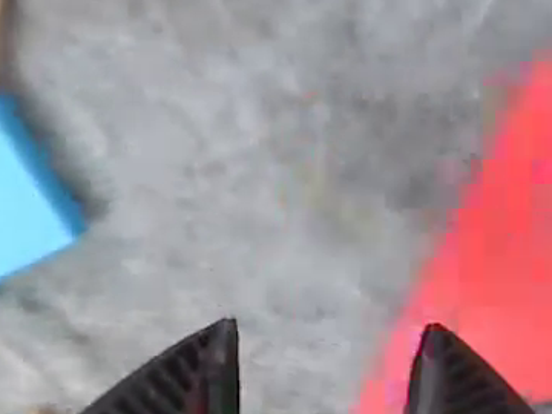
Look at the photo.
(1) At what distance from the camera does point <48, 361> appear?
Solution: About 0.163 meters
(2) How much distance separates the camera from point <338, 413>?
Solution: About 0.166 meters
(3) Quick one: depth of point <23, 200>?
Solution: About 0.142 meters
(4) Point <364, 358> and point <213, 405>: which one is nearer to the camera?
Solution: Point <213, 405>
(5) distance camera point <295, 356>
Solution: About 0.162 meters
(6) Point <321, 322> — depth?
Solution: About 0.159 meters
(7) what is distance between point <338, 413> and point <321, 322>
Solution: About 0.024 meters
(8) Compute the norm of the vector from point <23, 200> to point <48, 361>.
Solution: About 0.043 meters
